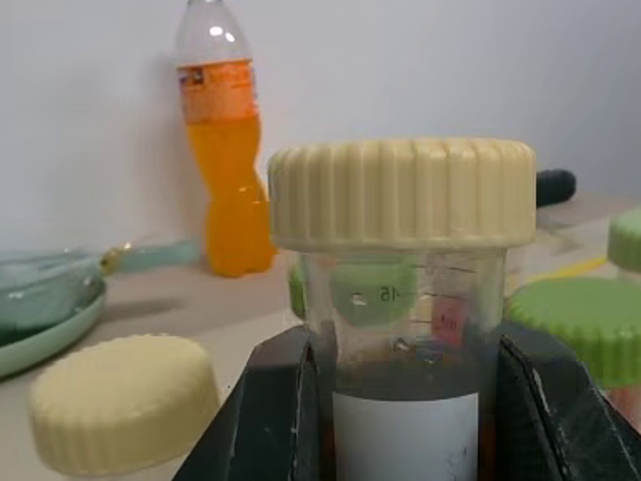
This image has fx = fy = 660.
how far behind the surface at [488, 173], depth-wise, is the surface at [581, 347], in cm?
5.7
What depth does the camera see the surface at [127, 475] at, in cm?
12.1
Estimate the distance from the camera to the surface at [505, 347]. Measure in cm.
8.2
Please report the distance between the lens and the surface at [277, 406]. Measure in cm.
7.3
